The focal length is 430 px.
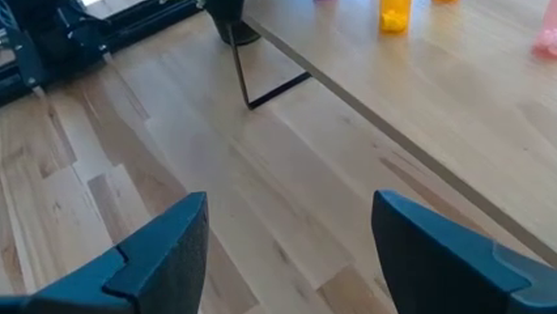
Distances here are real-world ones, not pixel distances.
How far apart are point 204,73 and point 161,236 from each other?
51.1 centimetres

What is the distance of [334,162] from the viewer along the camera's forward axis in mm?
447

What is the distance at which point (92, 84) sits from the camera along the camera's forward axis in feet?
1.913

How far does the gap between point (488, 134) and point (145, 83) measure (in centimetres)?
44.6

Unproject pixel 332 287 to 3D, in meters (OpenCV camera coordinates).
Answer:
(0.045, 0.109, 0.364)

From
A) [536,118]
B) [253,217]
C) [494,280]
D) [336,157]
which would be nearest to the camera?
[494,280]

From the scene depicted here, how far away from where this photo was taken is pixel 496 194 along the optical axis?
23.3 cm

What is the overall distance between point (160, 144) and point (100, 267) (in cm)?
44.2

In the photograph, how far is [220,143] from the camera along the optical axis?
48.3 centimetres

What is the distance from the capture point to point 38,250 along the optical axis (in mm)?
419

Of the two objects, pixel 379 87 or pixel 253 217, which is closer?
pixel 379 87

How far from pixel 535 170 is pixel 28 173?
0.505 meters

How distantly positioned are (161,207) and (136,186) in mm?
45

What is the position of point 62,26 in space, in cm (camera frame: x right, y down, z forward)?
(-30.6, -18.4, 57.4)

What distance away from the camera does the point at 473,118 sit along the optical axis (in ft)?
0.882

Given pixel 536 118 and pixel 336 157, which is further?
pixel 336 157

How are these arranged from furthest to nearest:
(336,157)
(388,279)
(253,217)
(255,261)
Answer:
(336,157)
(253,217)
(255,261)
(388,279)

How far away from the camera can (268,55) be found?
574mm

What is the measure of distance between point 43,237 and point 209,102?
0.240 m

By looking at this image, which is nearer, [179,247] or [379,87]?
[179,247]

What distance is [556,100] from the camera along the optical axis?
0.271 meters

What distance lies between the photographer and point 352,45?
33.0 centimetres

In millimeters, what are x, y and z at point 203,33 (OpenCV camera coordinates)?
(-114, -186, 627)
